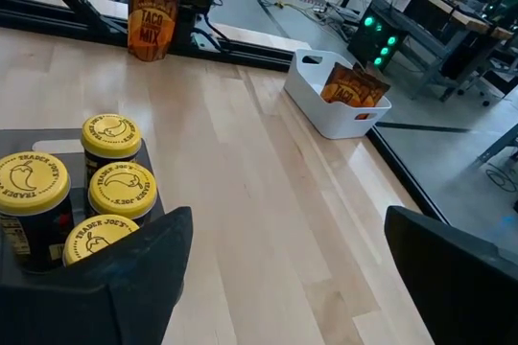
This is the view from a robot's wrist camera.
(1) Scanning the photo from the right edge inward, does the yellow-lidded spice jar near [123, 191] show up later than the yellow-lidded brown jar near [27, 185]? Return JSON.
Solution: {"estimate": "no"}
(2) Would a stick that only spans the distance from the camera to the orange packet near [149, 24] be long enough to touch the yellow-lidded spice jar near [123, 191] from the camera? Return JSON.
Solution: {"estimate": "yes"}
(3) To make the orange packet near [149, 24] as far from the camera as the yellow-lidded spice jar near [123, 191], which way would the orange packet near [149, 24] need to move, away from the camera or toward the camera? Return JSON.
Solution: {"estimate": "toward the camera"}
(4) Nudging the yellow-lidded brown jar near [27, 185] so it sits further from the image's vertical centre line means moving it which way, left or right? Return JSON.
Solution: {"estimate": "left"}
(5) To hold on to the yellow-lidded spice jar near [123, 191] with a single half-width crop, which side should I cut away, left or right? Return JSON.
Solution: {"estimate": "right"}
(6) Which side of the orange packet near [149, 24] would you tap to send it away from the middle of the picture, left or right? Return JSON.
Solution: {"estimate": "right"}
